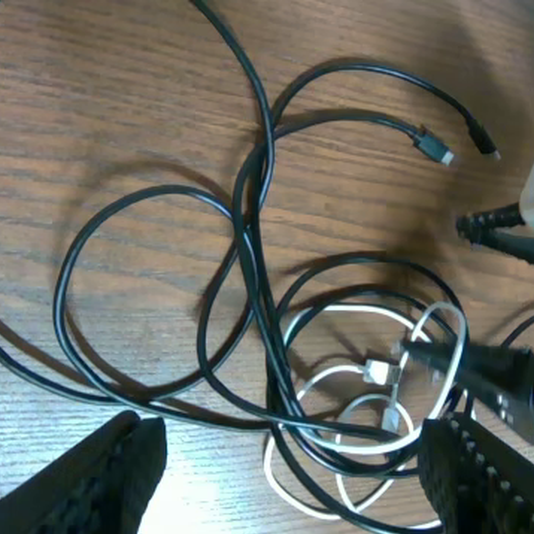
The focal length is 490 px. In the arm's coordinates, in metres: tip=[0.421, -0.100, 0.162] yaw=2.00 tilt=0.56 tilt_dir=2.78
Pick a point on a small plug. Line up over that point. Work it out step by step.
Small plug: pixel (431, 146)
Going straight down, the gripper lands at: (158, 312)
Error right in the image: about 0.162 m
Error up in the image: about 0.095 m
Image right, in the arm's axes = (cos(yaw), sin(yaw)) = (cos(2.00), sin(2.00)) = (-0.416, 0.909)
Image up, in the arm's axes = (-sin(yaw), cos(yaw)) = (-0.909, -0.416)
Move = error right * image right + error up * image up = 0.162 * (-0.416, 0.909) + 0.095 * (-0.909, -0.416) = (-0.154, 0.108) m
Goal = tip + move = (0.421, -0.100) + (-0.154, 0.108) = (0.267, 0.008) m
Distance to move = sqrt((-0.154)^2 + 0.108^2) = 0.188 m
Lined up to begin with (within 0.02 m)? 0.188 >= 0.02, so no
